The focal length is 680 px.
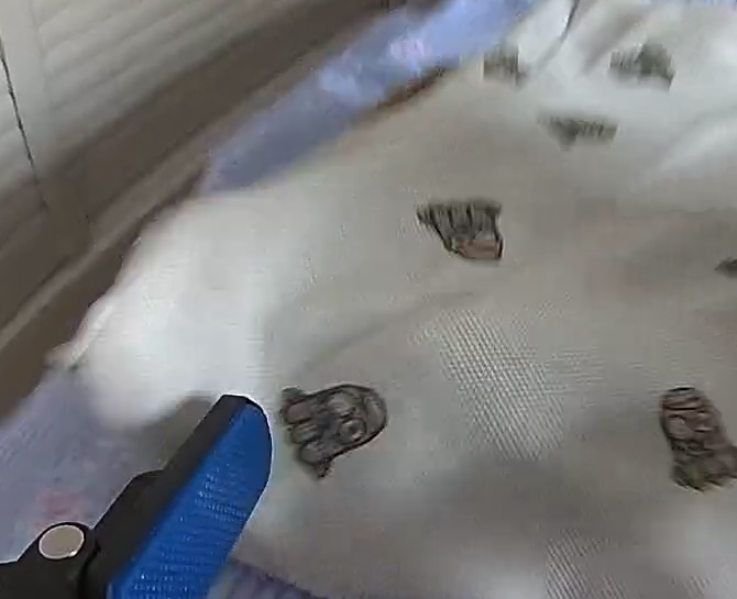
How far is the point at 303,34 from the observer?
1180 mm

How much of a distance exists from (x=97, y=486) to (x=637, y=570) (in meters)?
0.16

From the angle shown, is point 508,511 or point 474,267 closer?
point 508,511

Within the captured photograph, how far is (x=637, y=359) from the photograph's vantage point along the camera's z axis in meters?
0.13

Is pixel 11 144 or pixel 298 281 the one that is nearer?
pixel 298 281

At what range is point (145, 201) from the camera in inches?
37.86

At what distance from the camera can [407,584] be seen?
11.7 cm

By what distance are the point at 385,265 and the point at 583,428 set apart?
2.14 inches

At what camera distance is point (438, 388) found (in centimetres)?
12.6

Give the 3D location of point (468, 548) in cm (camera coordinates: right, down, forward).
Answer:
(1.6, 4.5, 11.5)

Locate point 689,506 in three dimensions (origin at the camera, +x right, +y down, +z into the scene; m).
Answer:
(0.056, 0.039, 0.109)

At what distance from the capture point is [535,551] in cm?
11.2

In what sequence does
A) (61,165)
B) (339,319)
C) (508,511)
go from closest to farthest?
(508,511) → (339,319) → (61,165)

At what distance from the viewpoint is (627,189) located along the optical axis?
0.16 meters

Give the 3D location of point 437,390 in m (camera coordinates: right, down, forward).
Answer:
(0.013, 0.017, 0.126)

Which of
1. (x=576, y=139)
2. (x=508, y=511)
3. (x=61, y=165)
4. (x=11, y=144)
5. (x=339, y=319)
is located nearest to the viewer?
(x=508, y=511)

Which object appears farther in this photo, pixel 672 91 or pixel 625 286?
pixel 672 91

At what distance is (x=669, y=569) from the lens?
10.2 cm

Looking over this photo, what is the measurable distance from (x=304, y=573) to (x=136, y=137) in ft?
2.96

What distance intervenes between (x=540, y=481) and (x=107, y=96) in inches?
34.24

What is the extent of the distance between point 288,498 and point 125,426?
34 millimetres

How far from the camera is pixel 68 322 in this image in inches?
34.56

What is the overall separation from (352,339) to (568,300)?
1.80 inches
